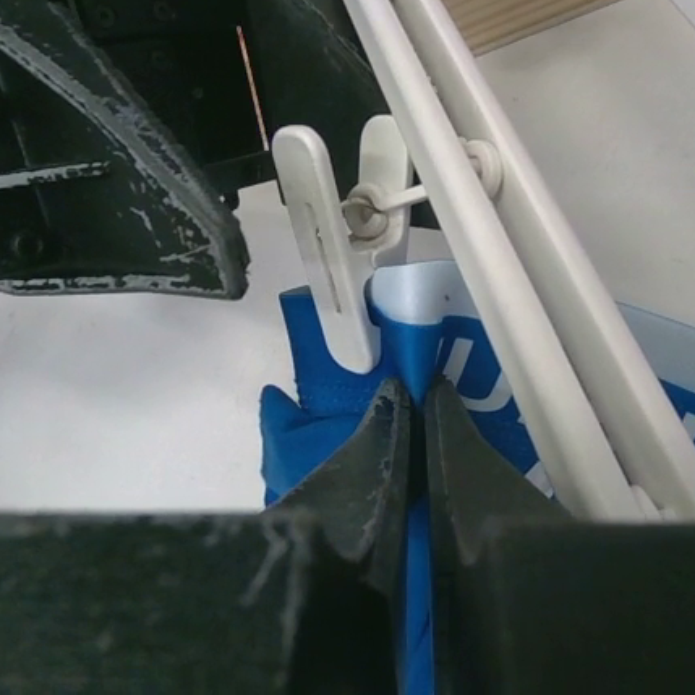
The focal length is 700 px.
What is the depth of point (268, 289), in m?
0.37
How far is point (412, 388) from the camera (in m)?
0.14
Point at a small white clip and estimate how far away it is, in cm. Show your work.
Location: (341, 256)
Opposite edges: (302, 255), (408, 229)
Apparent size = √((408 - 302)² + (255 - 229)²) = 109 px
Physical size ≈ 2.3 cm
Depth = focal length × physical size / apparent size = 700 × 2.3 / 109 = 14.8 cm
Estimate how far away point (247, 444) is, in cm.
32.1
